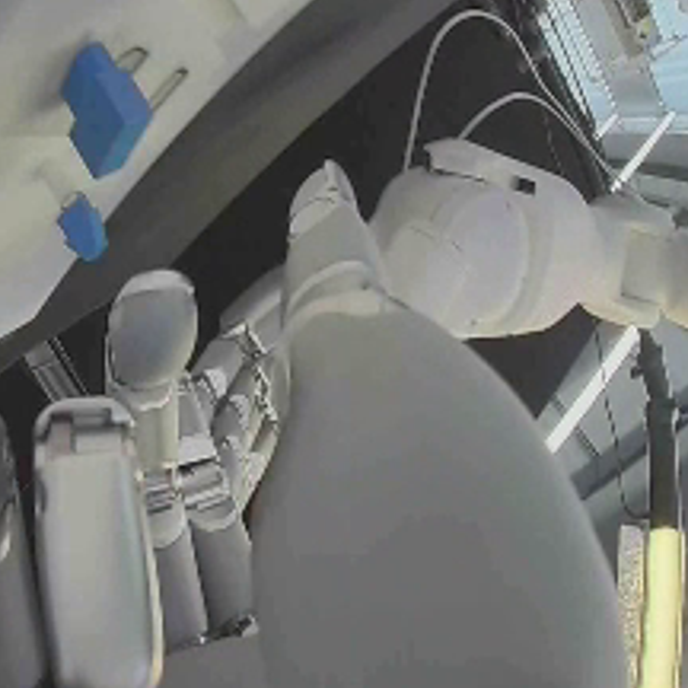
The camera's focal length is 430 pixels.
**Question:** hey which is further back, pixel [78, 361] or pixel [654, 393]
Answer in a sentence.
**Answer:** That would be pixel [78, 361].

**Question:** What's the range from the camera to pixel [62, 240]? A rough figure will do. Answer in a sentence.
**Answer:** The depth is 9 in.

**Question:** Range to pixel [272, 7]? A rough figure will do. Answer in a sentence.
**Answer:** It's 7 in away.

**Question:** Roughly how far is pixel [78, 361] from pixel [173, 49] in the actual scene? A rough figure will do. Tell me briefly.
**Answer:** Roughly 35 in.

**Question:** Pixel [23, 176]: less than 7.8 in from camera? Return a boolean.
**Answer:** True

